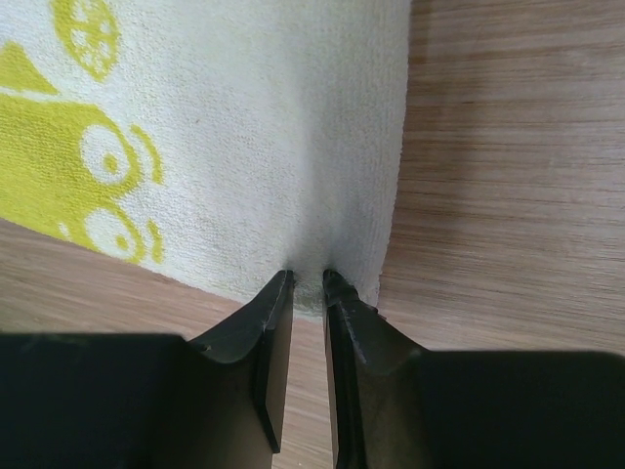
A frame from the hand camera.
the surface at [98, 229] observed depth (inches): 6.9
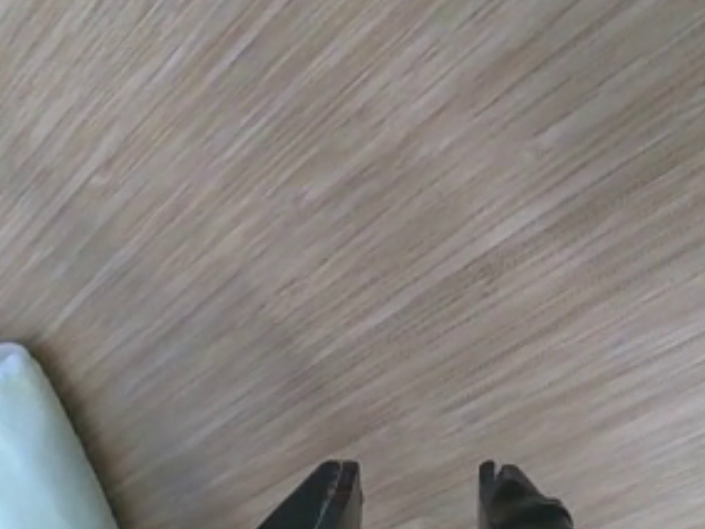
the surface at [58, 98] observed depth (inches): 10.6
